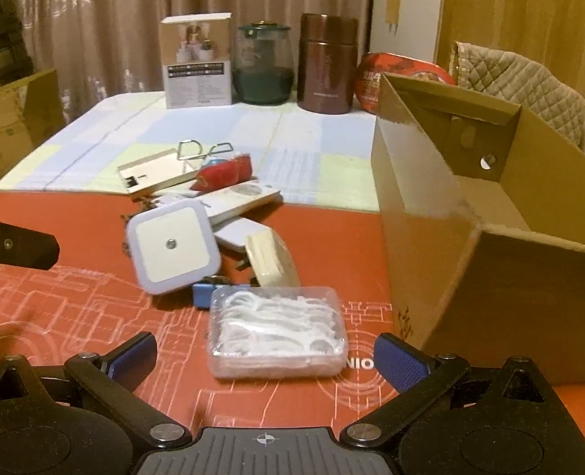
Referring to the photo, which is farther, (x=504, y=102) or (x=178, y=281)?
(x=504, y=102)

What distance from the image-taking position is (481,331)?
6.07 inches

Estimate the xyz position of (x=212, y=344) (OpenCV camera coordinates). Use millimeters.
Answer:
(-49, 66, 196)

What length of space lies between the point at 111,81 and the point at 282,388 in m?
1.804

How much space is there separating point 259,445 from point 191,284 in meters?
0.193

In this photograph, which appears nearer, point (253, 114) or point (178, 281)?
point (178, 281)

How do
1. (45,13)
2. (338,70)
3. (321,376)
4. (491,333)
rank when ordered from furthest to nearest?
(45,13), (338,70), (321,376), (491,333)

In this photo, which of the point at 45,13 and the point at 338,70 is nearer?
the point at 338,70

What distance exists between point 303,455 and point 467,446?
31 mm

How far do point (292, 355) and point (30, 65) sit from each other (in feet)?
7.034

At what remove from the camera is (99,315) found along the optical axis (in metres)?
0.226

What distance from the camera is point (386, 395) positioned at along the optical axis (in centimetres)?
19.4

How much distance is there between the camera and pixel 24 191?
372mm

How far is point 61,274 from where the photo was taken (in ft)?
0.838

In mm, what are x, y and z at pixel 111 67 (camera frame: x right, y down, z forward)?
(-902, -896, 1387)

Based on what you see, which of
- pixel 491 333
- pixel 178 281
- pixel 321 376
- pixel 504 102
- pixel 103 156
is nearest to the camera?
pixel 491 333

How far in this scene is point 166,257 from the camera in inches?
9.21

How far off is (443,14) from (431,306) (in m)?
0.700

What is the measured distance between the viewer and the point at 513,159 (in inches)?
15.53

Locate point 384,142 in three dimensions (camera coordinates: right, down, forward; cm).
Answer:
(9.8, -10.1, 33.9)

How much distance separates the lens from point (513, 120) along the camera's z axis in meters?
0.373

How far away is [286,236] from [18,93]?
1.142 metres

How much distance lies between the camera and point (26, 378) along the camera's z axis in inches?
2.28
